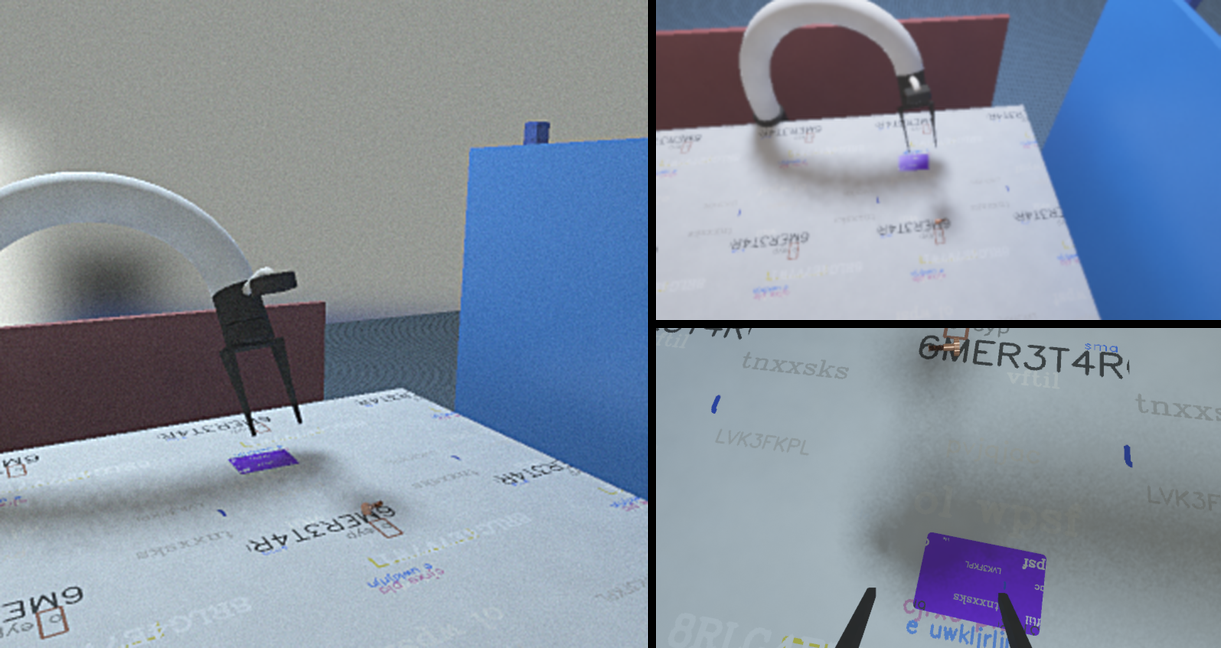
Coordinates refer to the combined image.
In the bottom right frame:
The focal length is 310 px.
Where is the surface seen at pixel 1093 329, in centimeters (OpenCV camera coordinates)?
(14.0, -14.4, 28.6)

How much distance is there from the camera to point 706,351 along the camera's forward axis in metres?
0.289

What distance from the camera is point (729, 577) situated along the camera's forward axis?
224 mm

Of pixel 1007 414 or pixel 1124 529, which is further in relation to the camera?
pixel 1007 414

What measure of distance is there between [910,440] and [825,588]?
0.425 feet

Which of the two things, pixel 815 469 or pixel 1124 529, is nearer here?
pixel 1124 529

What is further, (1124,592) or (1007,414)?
(1007,414)

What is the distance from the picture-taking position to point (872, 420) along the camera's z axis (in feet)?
0.859

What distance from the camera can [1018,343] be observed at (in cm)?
28.3

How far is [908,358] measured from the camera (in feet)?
0.922

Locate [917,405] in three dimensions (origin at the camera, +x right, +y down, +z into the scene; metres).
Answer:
(-0.018, -0.070, 0.265)

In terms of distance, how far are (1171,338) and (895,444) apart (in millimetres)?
260

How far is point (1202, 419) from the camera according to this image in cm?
25.5

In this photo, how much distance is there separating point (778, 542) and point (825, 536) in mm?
35

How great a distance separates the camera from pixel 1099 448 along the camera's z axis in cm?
24.9

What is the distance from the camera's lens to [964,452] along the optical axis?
9.87 inches

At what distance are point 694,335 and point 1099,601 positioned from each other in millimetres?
418
